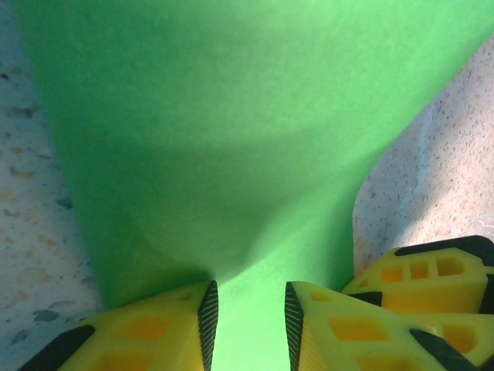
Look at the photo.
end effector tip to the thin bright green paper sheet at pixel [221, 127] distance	2.1 in
